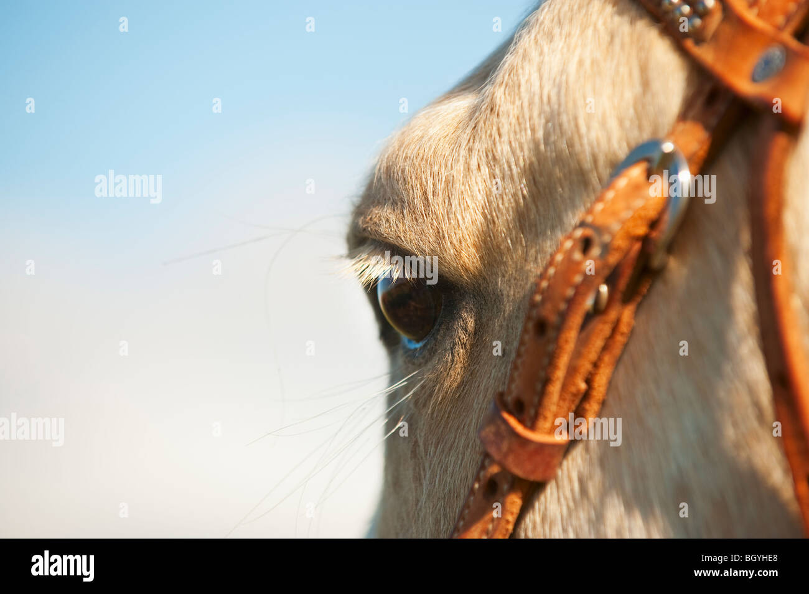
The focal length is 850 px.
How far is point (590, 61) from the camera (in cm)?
27.8
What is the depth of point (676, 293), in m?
0.25
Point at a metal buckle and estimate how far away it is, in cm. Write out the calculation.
Location: (674, 200)
Opposite edges: (657, 138), (665, 263)
Apparent span = sqrt((665 - 657)^2 + (263 - 138)^2) = 125 px
Physical span ≈ 3.7 cm
Distance = focal length * physical span / apparent span = 850 * 3.7 / 125 = 25.2 cm
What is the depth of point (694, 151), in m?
0.25
